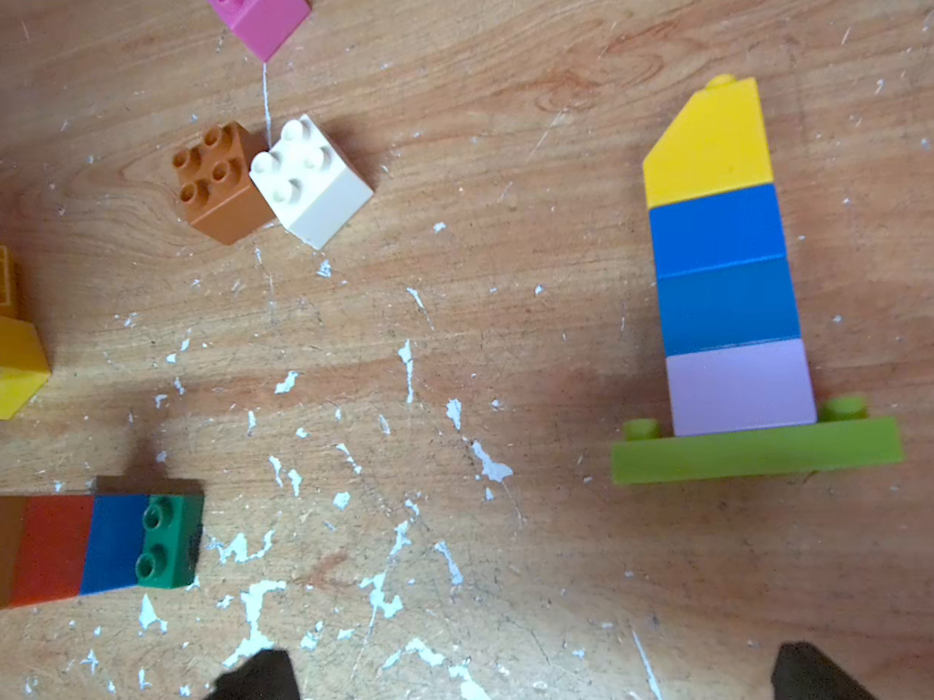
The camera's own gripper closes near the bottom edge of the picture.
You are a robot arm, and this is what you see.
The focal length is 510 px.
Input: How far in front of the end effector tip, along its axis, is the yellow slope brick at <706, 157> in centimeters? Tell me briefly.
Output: Around 8.5 cm forward.
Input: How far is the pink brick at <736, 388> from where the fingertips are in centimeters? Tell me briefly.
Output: My estimate: 7.5 cm.
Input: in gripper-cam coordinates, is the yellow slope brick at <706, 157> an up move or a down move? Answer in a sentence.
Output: Shift up.
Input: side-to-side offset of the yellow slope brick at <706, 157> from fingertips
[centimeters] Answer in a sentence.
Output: I'd say 4.5 cm to the right.
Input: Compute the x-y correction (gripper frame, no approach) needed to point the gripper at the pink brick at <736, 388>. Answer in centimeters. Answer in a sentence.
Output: It's 4.9 cm to the right and 3.2 cm up.
